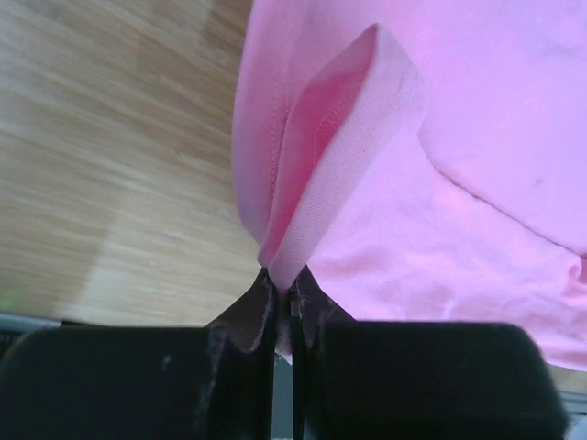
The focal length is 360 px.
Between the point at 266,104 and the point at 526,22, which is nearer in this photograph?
the point at 266,104

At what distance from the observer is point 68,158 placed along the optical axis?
0.161 meters

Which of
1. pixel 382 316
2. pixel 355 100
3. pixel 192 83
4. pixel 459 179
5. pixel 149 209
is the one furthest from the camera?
pixel 382 316

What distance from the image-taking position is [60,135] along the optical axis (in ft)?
0.510

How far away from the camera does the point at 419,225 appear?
24.0cm

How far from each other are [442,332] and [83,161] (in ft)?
0.575

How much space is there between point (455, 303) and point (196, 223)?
21.7 centimetres

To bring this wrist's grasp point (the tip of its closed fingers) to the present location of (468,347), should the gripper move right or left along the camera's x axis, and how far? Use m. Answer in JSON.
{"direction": "right", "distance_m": 0.019}

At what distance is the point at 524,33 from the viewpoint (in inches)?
7.83

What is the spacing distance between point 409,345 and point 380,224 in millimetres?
199

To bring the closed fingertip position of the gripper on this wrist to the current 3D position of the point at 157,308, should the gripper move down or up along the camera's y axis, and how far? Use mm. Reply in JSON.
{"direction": "down", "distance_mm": 35}

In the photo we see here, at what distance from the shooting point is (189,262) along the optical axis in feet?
0.696

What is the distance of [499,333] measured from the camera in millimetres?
34

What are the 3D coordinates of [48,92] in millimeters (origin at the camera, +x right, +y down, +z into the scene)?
(-101, -53, 146)

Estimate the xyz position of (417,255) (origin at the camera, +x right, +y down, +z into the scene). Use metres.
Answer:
(0.087, 0.023, 0.253)

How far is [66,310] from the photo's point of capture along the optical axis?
0.664 ft

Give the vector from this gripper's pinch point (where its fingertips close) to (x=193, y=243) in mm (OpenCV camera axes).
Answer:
(-55, -6, 57)

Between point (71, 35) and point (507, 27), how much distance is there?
21.3 centimetres

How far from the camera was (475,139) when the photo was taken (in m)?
0.226

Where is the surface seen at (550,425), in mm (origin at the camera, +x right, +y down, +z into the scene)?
(21, 17, 29)

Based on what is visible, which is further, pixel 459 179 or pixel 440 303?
pixel 440 303

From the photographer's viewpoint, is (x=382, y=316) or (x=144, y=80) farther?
(x=382, y=316)

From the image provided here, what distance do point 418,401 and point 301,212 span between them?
4.50 inches

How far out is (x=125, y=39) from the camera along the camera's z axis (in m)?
0.145

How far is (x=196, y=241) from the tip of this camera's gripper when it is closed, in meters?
0.078

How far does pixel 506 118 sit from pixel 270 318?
0.709ft

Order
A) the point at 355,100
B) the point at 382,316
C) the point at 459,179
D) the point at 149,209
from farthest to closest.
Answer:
the point at 382,316
the point at 459,179
the point at 149,209
the point at 355,100
